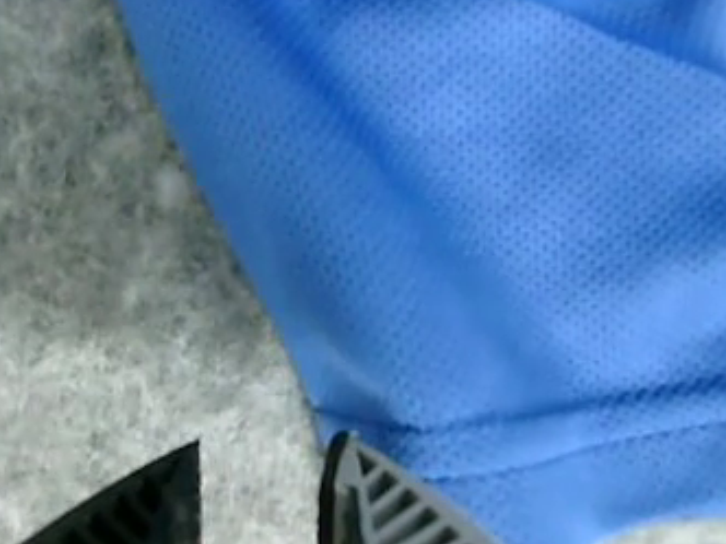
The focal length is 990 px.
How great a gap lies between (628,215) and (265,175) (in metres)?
0.049

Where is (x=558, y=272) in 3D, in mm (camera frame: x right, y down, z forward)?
(26, 0, 139)

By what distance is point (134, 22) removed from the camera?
0.126 meters

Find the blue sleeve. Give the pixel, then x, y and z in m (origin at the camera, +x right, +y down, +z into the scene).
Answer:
(556, 195), at (0.026, -0.010, 0.138)

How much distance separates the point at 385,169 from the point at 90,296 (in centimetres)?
4.3

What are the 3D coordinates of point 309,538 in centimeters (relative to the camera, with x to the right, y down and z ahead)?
(-0.8, 3.9, 14.2)

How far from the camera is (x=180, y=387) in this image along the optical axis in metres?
0.137

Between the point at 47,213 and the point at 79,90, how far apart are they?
0.66 inches

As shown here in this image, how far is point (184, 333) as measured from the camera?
0.446ft

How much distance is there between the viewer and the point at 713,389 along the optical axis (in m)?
0.145

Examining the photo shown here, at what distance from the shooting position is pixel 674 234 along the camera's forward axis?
0.461 ft

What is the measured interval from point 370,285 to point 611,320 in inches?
1.31

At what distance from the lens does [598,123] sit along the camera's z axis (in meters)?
0.138

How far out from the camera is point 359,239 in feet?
0.437

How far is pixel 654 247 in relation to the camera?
0.460ft
